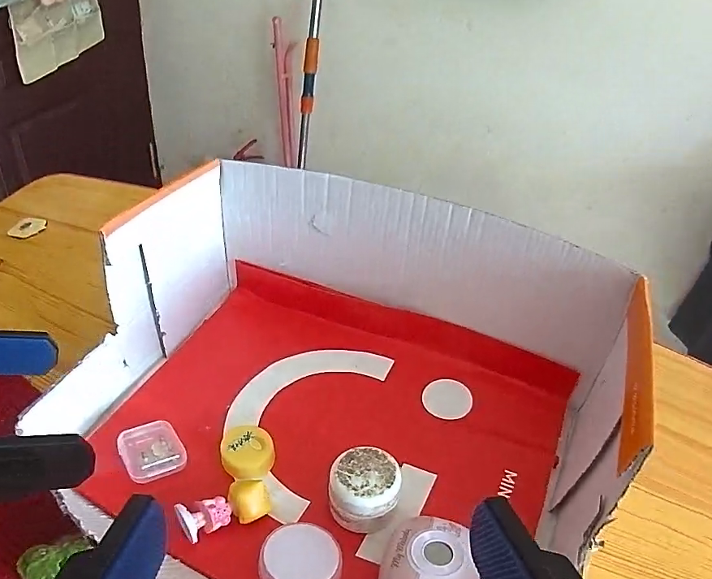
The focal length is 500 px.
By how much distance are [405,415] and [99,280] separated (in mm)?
291

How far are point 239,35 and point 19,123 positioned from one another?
68.9cm

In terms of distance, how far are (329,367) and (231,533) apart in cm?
13.1

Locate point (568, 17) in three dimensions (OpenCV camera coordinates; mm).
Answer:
(492, -643, 961)

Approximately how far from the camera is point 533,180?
123.1 centimetres

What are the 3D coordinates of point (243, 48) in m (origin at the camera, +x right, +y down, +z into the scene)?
(-0.318, -0.737, 1.361)

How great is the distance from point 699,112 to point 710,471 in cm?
101.8

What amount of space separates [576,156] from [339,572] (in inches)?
46.87

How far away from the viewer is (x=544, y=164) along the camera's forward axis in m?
1.19

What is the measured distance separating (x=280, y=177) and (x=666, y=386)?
328mm

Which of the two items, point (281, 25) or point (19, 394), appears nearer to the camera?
point (19, 394)

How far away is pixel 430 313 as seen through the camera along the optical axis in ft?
1.06

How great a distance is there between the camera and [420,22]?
1124mm

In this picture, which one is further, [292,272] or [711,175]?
[711,175]

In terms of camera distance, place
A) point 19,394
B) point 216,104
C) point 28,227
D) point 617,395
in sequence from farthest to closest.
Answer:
point 216,104
point 28,227
point 19,394
point 617,395

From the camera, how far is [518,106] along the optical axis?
1.14m

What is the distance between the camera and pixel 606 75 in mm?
997

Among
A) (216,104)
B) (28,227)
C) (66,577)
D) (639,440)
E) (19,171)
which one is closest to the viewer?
(66,577)

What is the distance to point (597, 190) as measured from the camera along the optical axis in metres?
1.16

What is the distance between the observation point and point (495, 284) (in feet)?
0.97

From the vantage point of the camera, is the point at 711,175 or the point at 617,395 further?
the point at 711,175

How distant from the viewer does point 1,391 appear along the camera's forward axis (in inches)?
11.32

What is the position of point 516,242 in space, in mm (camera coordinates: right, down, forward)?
(92, -29, 277)
